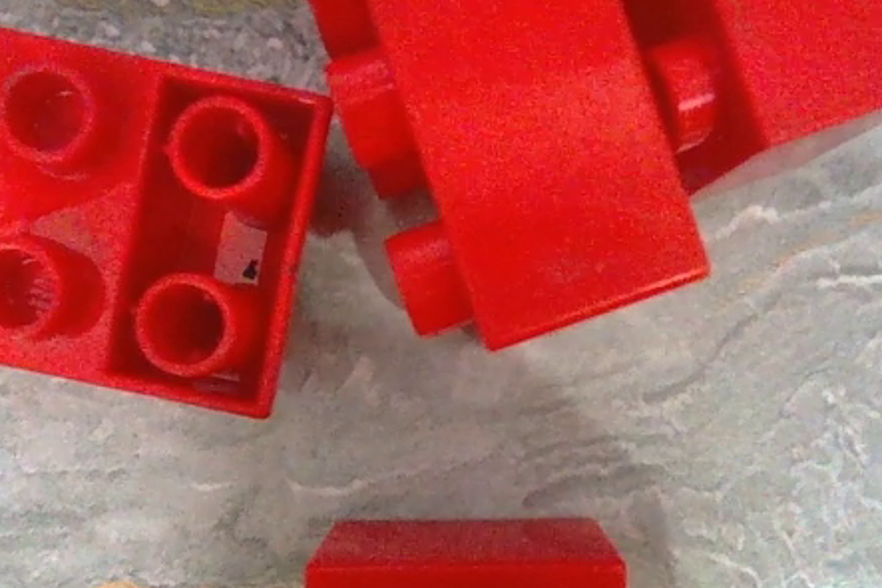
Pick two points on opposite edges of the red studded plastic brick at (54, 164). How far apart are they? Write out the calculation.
Real size: about 3.1 cm
Edges: (12, 364), (79, 46)
Size in pixels = sqrt((79 - 12)^2 + (364 - 46)^2) = 325 px
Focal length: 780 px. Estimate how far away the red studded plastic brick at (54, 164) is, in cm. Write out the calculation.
Depth = focal length * real size / size in pixels = 780 * 3.1 / 325 = 7.4 cm
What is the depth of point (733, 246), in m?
0.092
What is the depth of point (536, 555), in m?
0.079
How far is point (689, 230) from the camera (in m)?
0.061
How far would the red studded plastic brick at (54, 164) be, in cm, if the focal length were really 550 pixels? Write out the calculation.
Depth = focal length * real size / size in pixels = 550 * 3.1 / 325 = 5.2 cm
